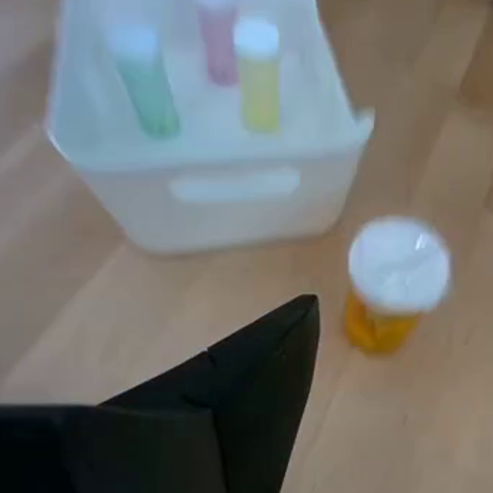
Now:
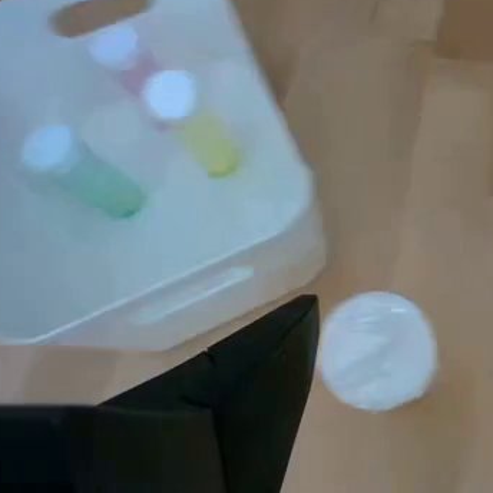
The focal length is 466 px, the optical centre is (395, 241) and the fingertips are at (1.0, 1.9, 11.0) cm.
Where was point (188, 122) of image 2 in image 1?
[263, 63]
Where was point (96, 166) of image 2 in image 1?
[159, 79]
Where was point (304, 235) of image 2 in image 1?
[350, 168]
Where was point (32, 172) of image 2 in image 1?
[114, 56]
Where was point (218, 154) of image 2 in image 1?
[267, 104]
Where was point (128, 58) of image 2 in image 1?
[226, 5]
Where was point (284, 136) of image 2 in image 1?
[342, 93]
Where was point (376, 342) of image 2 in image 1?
[405, 254]
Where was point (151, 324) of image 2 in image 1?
[184, 201]
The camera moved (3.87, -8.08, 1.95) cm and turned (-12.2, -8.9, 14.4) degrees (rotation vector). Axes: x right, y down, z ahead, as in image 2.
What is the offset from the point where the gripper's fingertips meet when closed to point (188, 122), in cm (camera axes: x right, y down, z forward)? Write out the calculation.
Same point in image 1: (263, 63)
Lens distortion: small
Without the rotation = (263, 63) rotated by (12.2, 8.9, -14.4) degrees = (274, -18)
Parallax in y = -18 − 122 = -140 px
Pixels from centre = -18 − 241 = -259 px
Depth = (focal length × move down − pixels from centre × move ahead) / parallax = (466 × (-8.08) − (-259) × 1.95) / (-140) = (-3765.28 − (-505.05)) / (-140) = -3260.23 / (-140) = 23.3 cm
Right of the camera = (x − centre x) × depth / focal length = (188 − 395) × 23.3 / 466 = -10.4 cm
Down from the camera = (y − centre y) × depth / focal length = (122 − 241) × 23.3 / 466 = -6.0 cm
From the fingertips = (right, down, depth) − fingertips = (-10.4, -6.0, 23.3) − (1.0, 1.9, 11.0) = (-11.4, -7.9, 12.3) cm
Between the fingers? no
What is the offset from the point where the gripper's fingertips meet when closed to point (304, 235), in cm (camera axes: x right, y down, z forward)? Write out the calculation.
Same point in image 1: (350, 168)
Lens distortion: small
Without the rotation = (350, 168) rotated by (12.2, 8.9, -14.4) degrees = (391, 68)
Parallax in y = 68 − 235 = -167 px
Pixels from centre = 68 − 241 = -173 px
Depth = (focal length × move down − pixels from centre × move ahead) / parallax = (466 × (-8.08) − (-173) × 1.95) / (-167) = (-3765.28 − (-337.35)) / (-167) = -3427.93 / (-167) = 20.5 cm
Right of the camera = (x − centre x) × depth / focal length = (304 − 395) × 20.5 / 466 = -4.0 cm
Down from the camera = (y − centre y) × depth / focal length = (235 − 241) × 20.5 / 466 = -0.3 cm
From the fingertips = (right, down, depth) − fingertips = (-4.0, -0.3, 20.5) − (1.0, 1.9, 11.0) = (-5.0, -2.2, 9.5) cm
Between the fingers? no
